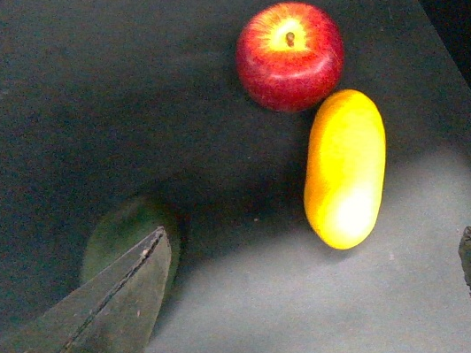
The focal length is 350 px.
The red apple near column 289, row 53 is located 6 inches from the end effector's fingertips.
